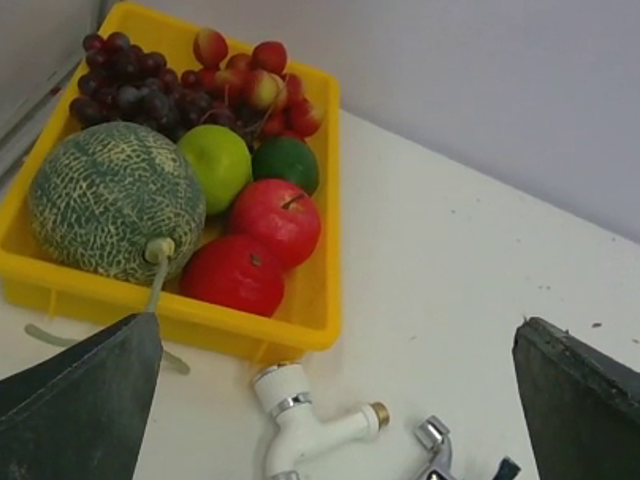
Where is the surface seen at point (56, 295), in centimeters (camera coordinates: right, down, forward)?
(-17.9, 3.8, 42.1)

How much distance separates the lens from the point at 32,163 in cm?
44.1

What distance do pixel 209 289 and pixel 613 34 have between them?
1.728 ft

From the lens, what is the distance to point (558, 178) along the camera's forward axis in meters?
0.799

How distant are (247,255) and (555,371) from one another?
1.144 ft

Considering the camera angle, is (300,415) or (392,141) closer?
(300,415)

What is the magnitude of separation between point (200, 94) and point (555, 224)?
0.479 m

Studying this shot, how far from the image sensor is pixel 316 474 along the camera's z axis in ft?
1.429

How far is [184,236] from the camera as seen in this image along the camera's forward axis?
0.431 m

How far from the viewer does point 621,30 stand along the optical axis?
2.179 feet

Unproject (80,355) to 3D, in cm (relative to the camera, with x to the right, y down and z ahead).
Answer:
(-4.5, 2.1, 11.5)

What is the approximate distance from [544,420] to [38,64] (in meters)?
0.646

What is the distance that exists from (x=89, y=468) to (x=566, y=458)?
0.287ft

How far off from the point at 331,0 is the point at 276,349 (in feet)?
1.419

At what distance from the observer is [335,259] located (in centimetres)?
50.4

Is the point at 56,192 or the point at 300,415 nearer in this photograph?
the point at 56,192

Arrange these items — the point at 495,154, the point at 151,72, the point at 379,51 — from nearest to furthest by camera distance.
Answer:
1. the point at 151,72
2. the point at 379,51
3. the point at 495,154

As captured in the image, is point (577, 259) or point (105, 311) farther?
point (577, 259)

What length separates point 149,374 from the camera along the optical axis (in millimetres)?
144

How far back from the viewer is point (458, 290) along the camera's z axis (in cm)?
63.0

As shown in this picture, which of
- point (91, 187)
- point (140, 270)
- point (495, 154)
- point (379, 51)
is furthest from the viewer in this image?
point (495, 154)

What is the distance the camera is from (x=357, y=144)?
2.429 ft

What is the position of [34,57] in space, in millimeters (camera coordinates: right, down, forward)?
(-284, -181, 619)
